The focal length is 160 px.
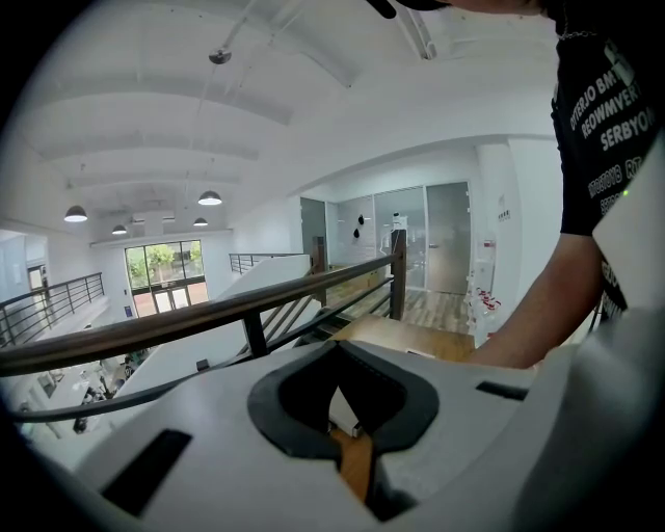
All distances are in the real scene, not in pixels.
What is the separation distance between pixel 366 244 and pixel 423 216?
5.564 ft

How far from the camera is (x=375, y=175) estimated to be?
12.568 feet

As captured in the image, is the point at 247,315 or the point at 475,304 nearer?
the point at 247,315

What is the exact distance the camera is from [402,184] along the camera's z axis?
3.472 metres

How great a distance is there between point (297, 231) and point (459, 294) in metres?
4.095

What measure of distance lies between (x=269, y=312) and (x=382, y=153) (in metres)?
2.610

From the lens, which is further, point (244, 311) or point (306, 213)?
point (306, 213)

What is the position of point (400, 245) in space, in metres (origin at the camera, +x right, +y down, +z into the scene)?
(0.776, -0.229, 1.800)

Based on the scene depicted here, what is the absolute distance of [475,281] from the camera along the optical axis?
2.054 meters

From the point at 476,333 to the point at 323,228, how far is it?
4159mm

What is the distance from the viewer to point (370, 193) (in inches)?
159.82

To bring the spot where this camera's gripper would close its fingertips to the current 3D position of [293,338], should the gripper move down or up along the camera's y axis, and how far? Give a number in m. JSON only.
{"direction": "down", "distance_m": 0.274}

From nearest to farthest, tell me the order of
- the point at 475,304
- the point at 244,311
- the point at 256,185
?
the point at 244,311 < the point at 475,304 < the point at 256,185

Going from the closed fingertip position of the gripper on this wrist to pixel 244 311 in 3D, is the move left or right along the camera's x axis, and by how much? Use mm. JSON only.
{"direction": "left", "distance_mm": 308}

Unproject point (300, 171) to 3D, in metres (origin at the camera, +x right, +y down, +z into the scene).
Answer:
(-0.638, -1.703, 2.606)

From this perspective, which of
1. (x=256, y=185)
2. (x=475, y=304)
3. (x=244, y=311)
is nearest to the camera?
(x=244, y=311)

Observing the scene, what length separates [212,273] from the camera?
232.09 inches

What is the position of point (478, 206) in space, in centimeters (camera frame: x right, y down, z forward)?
(300.2, -123.4, 252.3)

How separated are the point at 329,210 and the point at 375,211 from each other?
1409mm

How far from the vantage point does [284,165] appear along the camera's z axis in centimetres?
291.1

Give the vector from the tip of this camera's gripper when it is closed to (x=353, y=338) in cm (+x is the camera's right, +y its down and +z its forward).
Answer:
(7.7, 29.0, 58.4)

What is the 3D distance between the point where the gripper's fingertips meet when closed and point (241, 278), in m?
2.095

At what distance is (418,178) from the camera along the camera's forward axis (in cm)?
319.8

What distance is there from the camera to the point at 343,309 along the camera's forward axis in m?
0.942

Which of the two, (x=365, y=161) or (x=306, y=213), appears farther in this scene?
(x=306, y=213)

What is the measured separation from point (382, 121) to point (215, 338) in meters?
3.373

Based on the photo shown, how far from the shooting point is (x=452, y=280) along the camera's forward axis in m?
3.106
